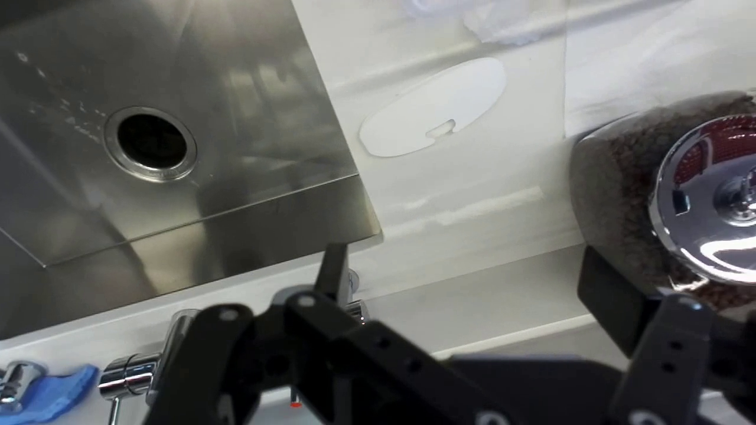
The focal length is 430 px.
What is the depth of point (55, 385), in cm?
63.5
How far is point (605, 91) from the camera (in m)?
0.419
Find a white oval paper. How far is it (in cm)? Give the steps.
Location: (431, 106)
Opposite edges: (368, 152), (503, 66)
Size in the image = sqrt((503 - 368)^2 + (152 - 66)^2) = 160 px
Real size ≈ 14.9 cm
Distance = focal length * real size / size in the image = 430 * 14.9 / 160 = 40.0 cm
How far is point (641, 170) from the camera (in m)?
0.362
